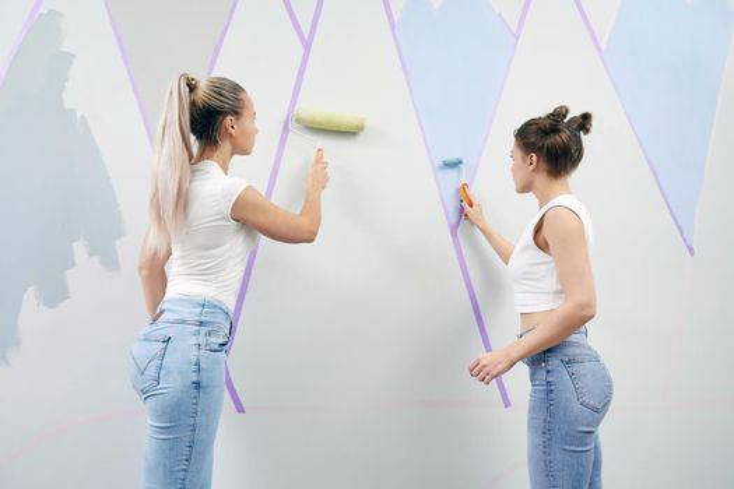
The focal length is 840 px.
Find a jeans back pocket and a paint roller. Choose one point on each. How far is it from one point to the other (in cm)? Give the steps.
Jeans back pocket: at (147, 362), depth: about 217.5 cm
Paint roller: at (325, 123), depth: about 277.3 cm
Gap in the image plane: about 82.7 cm
Depth gap = 277.3 - 217.5 = 59.8 cm
Distance = sqrt(gap in the image plane^2 + depth gap^2) = sqrt(82.7^2 + 59.8^2) = 102.1 cm
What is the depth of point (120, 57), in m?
2.637
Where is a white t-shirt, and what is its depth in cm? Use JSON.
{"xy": [210, 239], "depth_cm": 229.0}
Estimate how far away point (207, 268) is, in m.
2.294
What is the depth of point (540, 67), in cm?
308.1
